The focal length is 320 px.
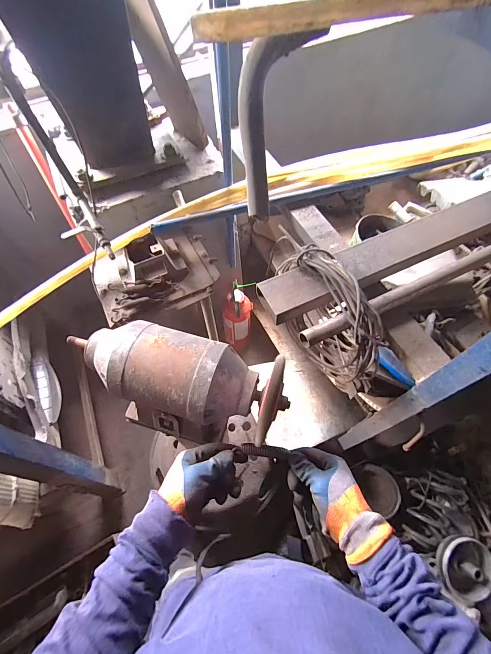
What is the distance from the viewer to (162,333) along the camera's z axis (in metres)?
0.475

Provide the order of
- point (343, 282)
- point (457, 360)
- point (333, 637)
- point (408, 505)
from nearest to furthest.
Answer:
point (333, 637) → point (457, 360) → point (343, 282) → point (408, 505)

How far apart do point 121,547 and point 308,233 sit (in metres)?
0.795

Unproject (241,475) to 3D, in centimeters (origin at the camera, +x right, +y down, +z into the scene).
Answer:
(-1.3, 52.5, 111.5)

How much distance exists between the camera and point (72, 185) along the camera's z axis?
780 millimetres

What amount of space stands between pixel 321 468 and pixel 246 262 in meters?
1.492

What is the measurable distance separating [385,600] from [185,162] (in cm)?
110.8

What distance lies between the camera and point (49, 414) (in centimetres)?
121.9

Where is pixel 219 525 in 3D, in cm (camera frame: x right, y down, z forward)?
(-8.9, 67.1, 107.2)

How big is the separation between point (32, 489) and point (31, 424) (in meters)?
0.209

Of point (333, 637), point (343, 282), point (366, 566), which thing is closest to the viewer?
point (333, 637)

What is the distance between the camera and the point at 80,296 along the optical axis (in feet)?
5.709

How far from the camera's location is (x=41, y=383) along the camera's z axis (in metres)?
1.275

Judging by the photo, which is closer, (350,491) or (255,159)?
(350,491)

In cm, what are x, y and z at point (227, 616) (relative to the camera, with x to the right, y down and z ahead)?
(-1.7, 27.3, 29.9)

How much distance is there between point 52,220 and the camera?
1.340 meters

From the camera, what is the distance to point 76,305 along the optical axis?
1736mm

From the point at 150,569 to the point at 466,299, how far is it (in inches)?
51.87

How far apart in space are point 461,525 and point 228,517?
875 mm

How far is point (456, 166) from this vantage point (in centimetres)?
172.1

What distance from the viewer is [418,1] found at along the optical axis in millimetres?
344

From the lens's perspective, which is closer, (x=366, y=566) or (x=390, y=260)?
(x=366, y=566)

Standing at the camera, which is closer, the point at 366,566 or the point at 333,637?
the point at 333,637
